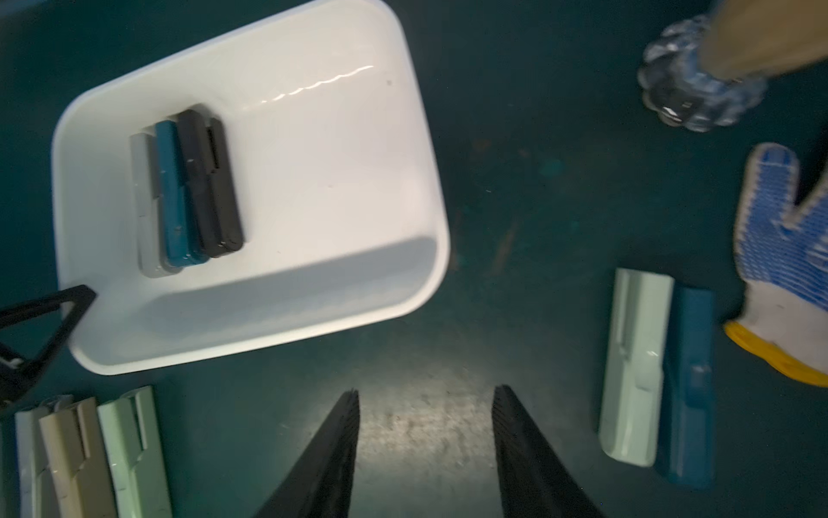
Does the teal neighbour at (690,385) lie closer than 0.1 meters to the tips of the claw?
no
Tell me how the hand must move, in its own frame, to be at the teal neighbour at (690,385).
right: 200 millimeters / down: 89 millimeters / forward: 90 millimeters
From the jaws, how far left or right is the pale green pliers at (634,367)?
right: 163 millimeters
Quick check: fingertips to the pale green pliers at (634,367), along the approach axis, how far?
100 millimeters
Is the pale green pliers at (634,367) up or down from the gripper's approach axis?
down
